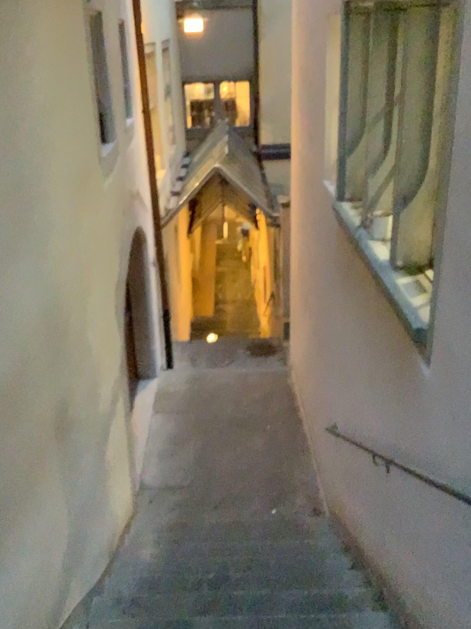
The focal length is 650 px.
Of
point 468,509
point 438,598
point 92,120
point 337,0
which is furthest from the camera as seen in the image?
point 337,0

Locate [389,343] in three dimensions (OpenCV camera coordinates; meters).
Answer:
(0.77, 0.15, 3.28)

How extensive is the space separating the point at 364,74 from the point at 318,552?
3.04m

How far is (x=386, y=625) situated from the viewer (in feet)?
10.2

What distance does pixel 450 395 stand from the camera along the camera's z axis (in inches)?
91.4

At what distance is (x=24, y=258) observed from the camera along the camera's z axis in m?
2.54

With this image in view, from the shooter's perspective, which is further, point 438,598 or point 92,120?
point 92,120

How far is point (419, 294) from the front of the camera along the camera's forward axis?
113 inches

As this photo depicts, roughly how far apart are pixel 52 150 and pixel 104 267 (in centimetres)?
144

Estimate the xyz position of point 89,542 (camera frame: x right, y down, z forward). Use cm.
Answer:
(-81, 126, 359)

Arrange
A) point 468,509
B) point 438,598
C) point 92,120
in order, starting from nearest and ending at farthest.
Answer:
point 468,509 → point 438,598 → point 92,120

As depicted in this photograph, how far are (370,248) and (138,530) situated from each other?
9.28ft

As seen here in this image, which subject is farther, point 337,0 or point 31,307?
point 337,0

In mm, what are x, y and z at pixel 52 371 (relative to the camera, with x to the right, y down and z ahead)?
(-823, 256, 2917)

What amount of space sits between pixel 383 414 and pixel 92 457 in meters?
1.66

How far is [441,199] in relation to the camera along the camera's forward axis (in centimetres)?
234

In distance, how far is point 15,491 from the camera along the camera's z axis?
2.37m

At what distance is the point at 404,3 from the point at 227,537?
3626mm

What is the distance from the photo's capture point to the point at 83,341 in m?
3.61

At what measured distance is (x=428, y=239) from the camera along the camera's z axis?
300 centimetres

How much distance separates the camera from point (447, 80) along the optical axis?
2.72m

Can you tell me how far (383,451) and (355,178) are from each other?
170 cm
